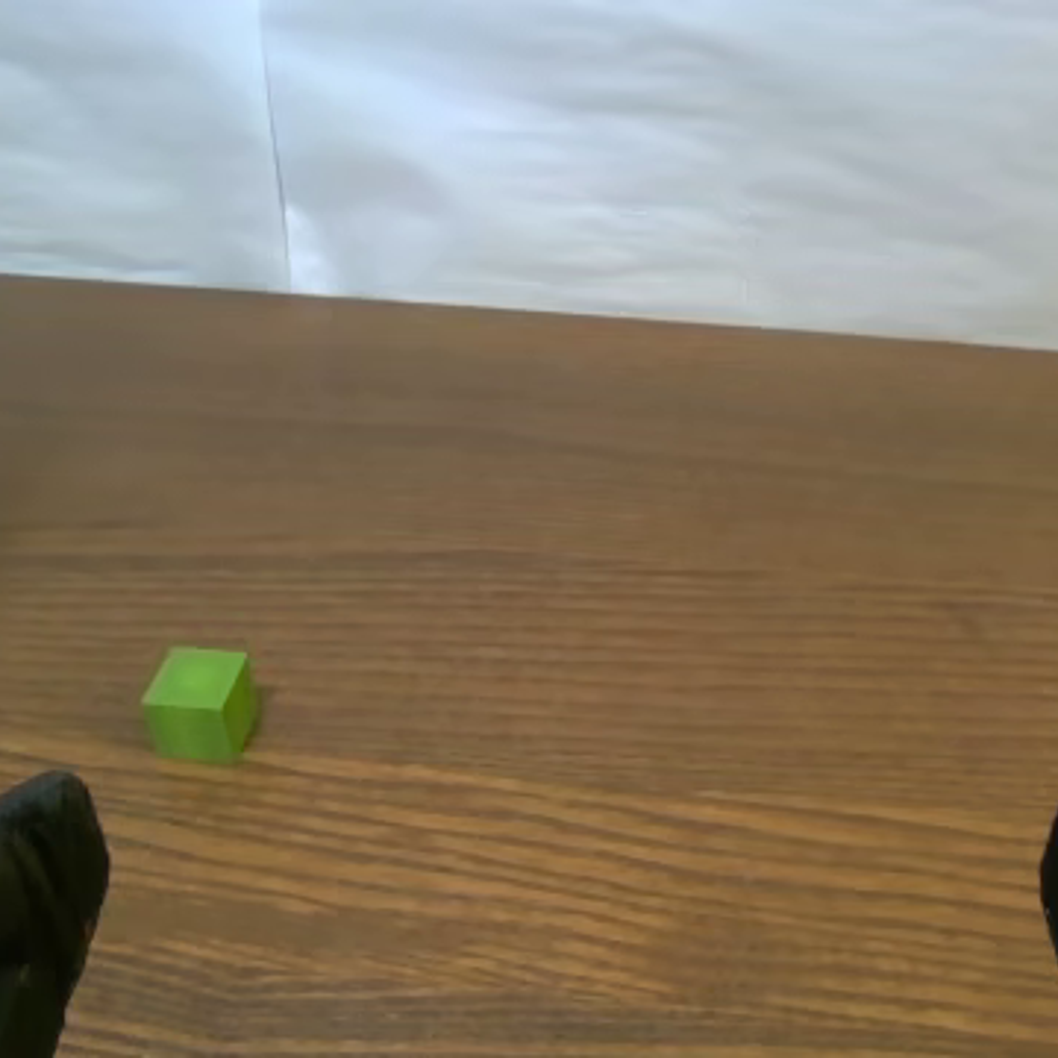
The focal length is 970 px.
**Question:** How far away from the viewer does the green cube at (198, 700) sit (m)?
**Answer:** 0.312

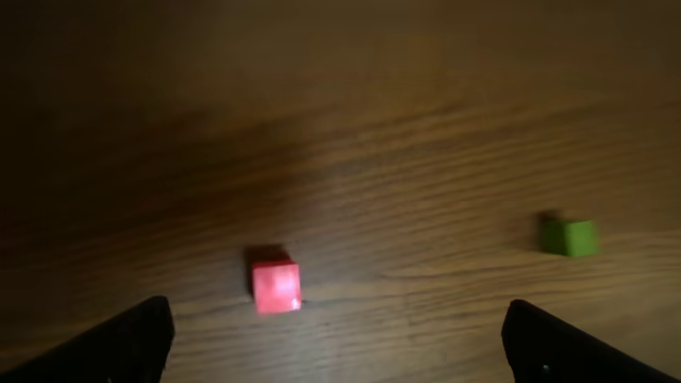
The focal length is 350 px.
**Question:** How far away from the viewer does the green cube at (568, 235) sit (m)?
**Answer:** 0.263

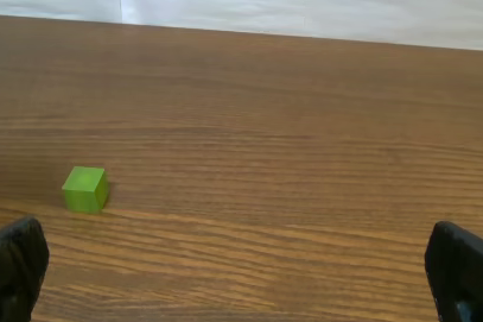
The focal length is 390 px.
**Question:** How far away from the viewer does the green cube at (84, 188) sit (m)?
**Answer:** 0.312

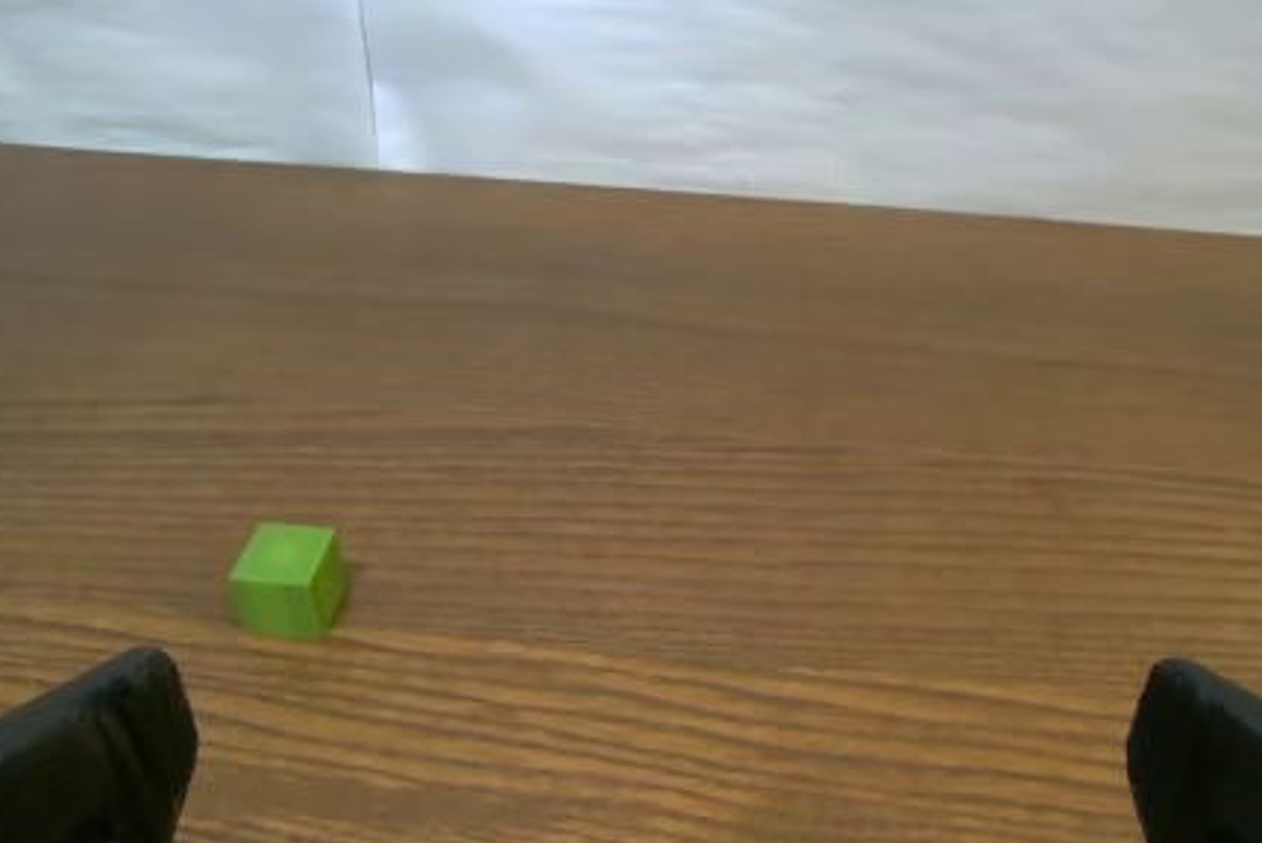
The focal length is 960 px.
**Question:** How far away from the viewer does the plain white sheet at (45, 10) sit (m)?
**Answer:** 0.607

